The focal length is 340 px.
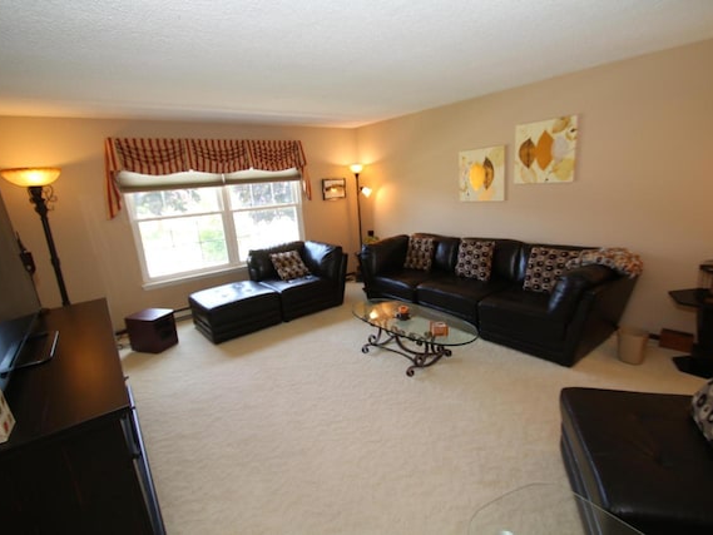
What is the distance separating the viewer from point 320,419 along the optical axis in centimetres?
234

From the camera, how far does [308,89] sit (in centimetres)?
304

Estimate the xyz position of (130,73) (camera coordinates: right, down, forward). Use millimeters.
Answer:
(-1537, -1326, 2348)

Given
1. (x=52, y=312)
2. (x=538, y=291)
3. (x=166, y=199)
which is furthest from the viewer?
(x=166, y=199)

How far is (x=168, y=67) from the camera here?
2.28m

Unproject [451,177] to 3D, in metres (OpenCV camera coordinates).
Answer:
(1.23, -1.16, 4.34)

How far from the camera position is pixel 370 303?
3.53 metres

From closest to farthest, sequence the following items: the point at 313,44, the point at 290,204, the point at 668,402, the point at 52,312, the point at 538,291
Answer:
1. the point at 668,402
2. the point at 313,44
3. the point at 52,312
4. the point at 538,291
5. the point at 290,204

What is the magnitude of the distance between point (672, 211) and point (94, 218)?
5.54 m

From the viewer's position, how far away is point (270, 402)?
2.56m

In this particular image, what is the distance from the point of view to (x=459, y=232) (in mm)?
4399

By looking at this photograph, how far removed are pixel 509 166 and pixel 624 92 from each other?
1.12 metres

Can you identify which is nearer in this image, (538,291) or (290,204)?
(538,291)

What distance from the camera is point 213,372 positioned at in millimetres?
3044

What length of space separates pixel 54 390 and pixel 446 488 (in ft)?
6.14

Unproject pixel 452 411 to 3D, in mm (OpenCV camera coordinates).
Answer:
(662, 985, 2313)

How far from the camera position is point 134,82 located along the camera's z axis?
8.32 feet

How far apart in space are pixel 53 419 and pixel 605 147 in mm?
4127

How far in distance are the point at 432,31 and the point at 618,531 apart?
2.48m

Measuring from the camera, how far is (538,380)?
2.58 metres

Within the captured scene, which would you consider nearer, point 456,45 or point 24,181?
point 456,45

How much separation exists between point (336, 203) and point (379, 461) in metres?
4.26

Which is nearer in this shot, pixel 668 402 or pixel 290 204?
pixel 668 402
